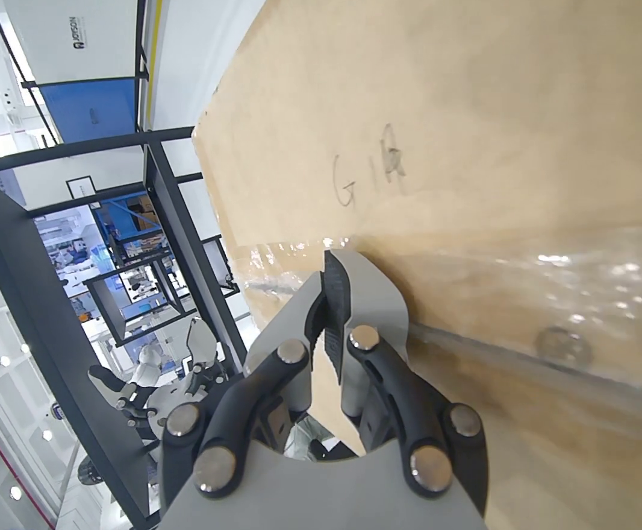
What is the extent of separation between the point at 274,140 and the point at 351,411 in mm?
114

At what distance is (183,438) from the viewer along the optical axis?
67 mm

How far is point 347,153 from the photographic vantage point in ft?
0.319

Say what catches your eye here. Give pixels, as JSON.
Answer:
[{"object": "clear tape", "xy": [593, 294]}]

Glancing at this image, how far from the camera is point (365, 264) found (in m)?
0.102

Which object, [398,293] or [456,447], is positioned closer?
[456,447]

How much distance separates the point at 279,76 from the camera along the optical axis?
0.110 meters

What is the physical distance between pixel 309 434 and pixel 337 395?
1590 millimetres

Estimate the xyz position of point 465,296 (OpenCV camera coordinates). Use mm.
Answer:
(40, 10, 80)

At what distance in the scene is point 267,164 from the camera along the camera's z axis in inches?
5.70

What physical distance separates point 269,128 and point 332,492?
0.131 m

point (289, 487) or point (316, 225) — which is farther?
point (316, 225)

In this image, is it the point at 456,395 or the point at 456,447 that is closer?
the point at 456,447

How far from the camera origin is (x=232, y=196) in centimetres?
20.0

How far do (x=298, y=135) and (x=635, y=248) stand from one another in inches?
4.23

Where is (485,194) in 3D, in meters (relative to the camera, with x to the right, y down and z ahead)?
(0.038, -0.016, 0.065)

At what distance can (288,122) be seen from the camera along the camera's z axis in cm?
11.7

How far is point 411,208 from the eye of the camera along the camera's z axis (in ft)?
0.277
